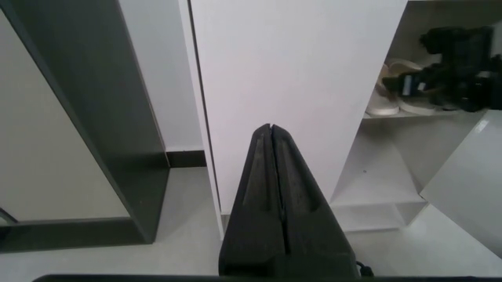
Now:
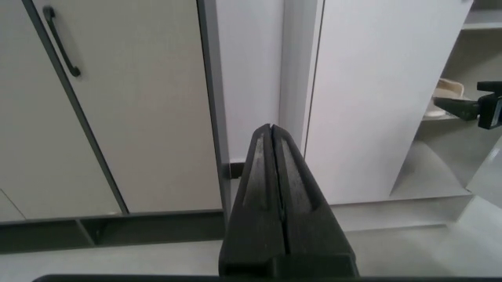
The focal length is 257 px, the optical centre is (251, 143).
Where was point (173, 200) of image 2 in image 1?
[67, 209]
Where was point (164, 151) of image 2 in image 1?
[27, 159]
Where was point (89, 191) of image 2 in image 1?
out of view
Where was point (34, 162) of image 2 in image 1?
out of view
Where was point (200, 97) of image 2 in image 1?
[44, 96]
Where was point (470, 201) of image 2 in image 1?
[424, 207]
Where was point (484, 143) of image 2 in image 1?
[446, 145]
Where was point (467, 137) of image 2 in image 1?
[430, 134]
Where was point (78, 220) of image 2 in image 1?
out of view
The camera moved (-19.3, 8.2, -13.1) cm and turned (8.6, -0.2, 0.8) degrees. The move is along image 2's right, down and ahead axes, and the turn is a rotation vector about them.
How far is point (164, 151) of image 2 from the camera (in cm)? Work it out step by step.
Match in image 1: (27, 159)
Lens distortion: small
Corrected for the turn = (27, 159) rotated by (-8.6, 0.2, -0.8) degrees = (24, 201)
Parallax in x = 24 - 164 = -140 px
Pixels from centre = 24 - 251 = -227 px
Depth = (focal length × move right - pixels from centre × move ahead) / parallax = (257 × (-19.3) - (-227) × (-13.1)) / (-140) = (-4960.1 - 2973.7) / (-140) = -7933.8 / (-140) = 56.7 cm
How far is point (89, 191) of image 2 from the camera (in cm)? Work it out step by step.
Match in image 1: out of view, so can't triangulate
Estimated depth ≈ 60.2 cm
